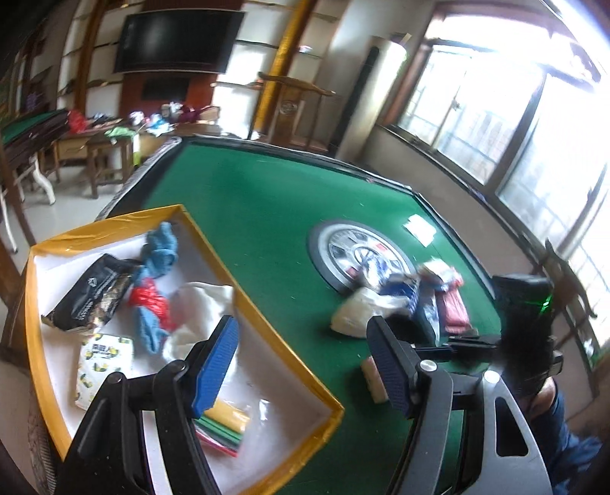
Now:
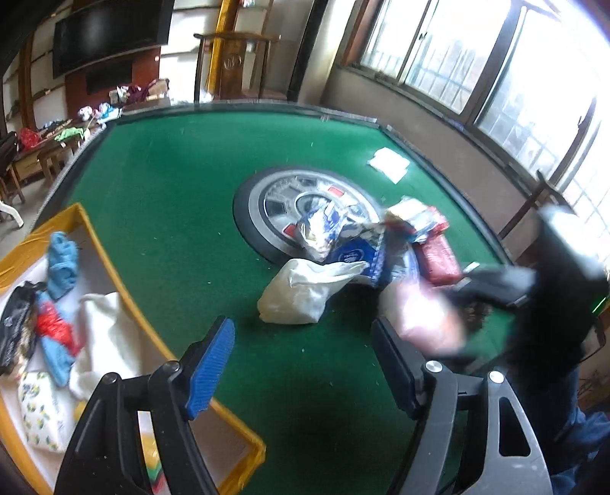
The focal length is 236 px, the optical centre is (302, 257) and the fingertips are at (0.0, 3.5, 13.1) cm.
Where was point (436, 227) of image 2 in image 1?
[454, 282]
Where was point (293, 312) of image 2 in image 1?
[360, 325]
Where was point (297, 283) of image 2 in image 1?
[367, 303]
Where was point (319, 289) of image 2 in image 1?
[378, 312]
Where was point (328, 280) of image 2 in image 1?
[384, 306]
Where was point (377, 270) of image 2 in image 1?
[413, 307]
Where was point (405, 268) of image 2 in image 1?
[434, 307]
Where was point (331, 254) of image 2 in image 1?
[382, 292]
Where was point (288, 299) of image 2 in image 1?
[357, 315]
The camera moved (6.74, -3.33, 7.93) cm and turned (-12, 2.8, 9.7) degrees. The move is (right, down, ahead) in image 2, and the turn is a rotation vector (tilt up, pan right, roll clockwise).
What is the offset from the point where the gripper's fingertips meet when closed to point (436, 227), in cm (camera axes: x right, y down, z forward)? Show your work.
Same point in image 1: (454, 282)
Lens distortion: too large to triangulate
Depth by eye ≈ 28.1 cm
Right of the camera ≈ 18.2 cm
Down from the camera ≈ -4.1 cm
From the fingertips = (right, down, depth) - fingertips = (18.2, -4.1, 28.1) - (0.0, 3.5, 13.1) = (18.2, -7.6, 15.0) cm
Between the fingers? no
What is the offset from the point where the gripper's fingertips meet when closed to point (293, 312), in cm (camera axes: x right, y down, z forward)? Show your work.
Same point in image 1: (360, 325)
Lens distortion: too large to triangulate
Depth by eye ≈ 18.5 cm
Right of the camera = (x - centre x) × depth / focal length = (293 - 302) × 18.5 / 236 = -0.7 cm
Down from the camera = (y - centre y) × depth / focal length = (312 - 257) × 18.5 / 236 = 4.3 cm
From the fingertips = (right, down, depth) - fingertips = (-0.7, 4.3, 18.5) - (0.0, 3.5, 13.1) = (-0.7, 0.8, 5.4) cm
Between the fingers? no
